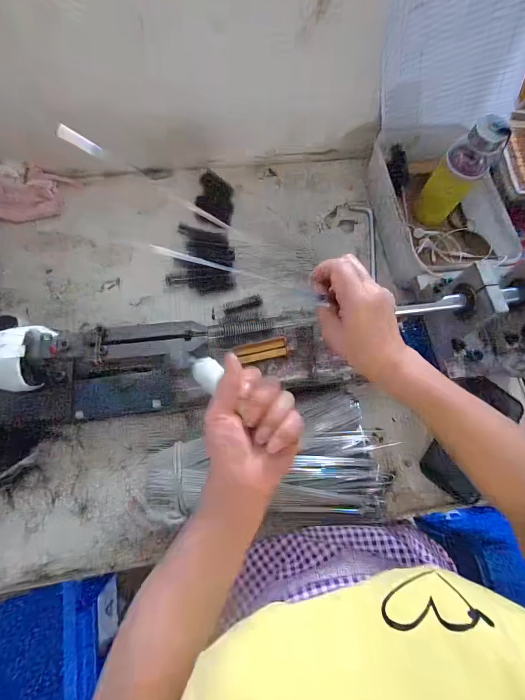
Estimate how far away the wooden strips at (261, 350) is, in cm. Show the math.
Endpoints: (237, 356), (288, 345)
True size ≈ 7.0 cm
Size in the image = √((288 - 237)² + (356 - 345)²) = 52 px
Focal length ≈ 340 px
Depth = focal length · true size / size in the image = 340 · 7.0 / 52 = 45.8 cm
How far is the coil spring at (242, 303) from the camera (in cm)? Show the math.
Endpoints: (222, 311), (262, 299)
True size ≈ 6.4 cm
Size in the image = √((262 - 222)² + (311 - 299)²) = 42 px
Depth = focal length · true size / size in the image = 340 · 6.4 / 42 = 51.8 cm
